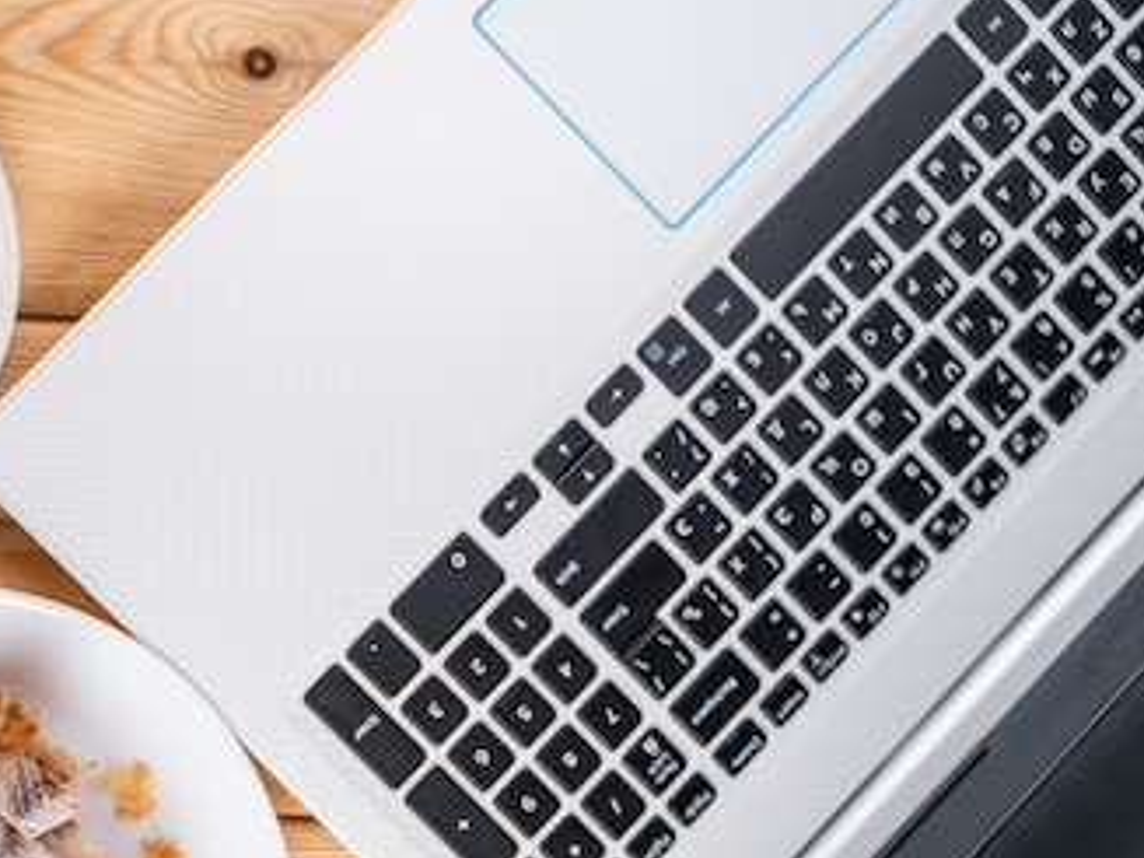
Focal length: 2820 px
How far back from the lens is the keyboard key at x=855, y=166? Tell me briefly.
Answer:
Approximately 770 mm.
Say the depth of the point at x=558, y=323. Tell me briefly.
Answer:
773 mm or so.
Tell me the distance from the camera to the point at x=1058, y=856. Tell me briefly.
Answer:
Its depth is about 757 mm.
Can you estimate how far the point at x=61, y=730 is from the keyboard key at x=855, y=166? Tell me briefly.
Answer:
Close to 278 mm.
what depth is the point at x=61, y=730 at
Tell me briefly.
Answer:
Close to 838 mm.
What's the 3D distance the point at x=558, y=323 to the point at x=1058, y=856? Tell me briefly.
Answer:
Around 197 mm, point to point.
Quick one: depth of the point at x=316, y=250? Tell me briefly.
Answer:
I'd say 774 mm.
